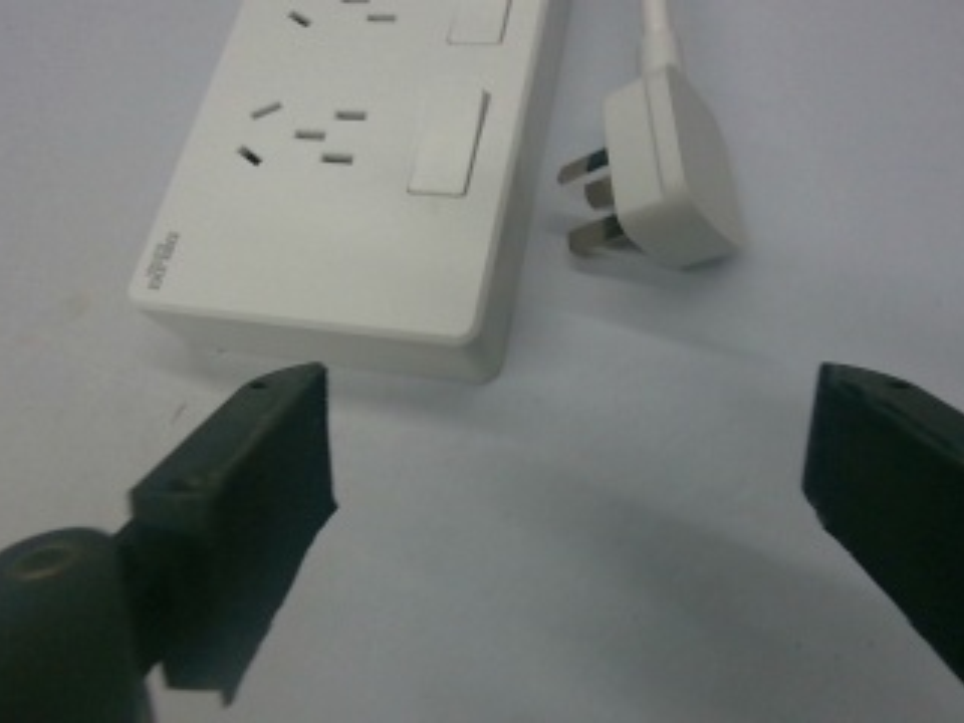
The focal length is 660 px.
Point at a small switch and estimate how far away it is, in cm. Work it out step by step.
Pixel: (453, 97)
Edge pixels: (422, 135), (475, 145)
Apparent span = sqrt((475 - 422)^2 + (145 - 135)^2) = 54 px
True span: about 1.3 cm
Distance from the camera = focal length * true span / apparent span = 660 * 1.3 / 54 = 15.9 cm
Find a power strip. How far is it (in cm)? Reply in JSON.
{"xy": [332, 254], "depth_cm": 14.8}
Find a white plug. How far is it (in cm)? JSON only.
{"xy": [667, 188], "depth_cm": 13.1}
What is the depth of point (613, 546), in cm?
14.0
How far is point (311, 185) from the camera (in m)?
0.155
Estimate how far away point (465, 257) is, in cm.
14.2
